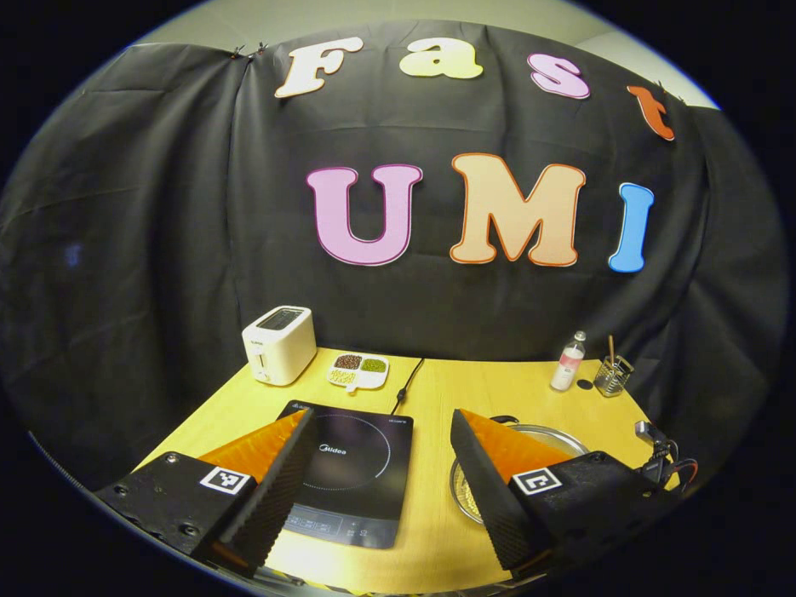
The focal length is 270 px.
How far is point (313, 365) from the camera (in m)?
0.707
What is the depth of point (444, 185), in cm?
57.6
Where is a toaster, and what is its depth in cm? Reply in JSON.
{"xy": [280, 340], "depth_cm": 57.7}
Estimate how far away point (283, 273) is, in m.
0.756
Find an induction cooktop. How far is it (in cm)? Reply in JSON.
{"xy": [348, 500], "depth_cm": 28.2}
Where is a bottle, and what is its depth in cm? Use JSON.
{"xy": [572, 357], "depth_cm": 51.8}
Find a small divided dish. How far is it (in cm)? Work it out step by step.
Pixel: (360, 370)
Endpoints: (328, 370), (386, 377)
Size in pixels = sqrt((386 - 328)**2 + (377 - 370)**2) = 58 px
Physical size ~ 15.0 cm
Distance from the camera = focal length * physical size / size in pixels = 270 * 15.0 / 58 = 69.8 cm
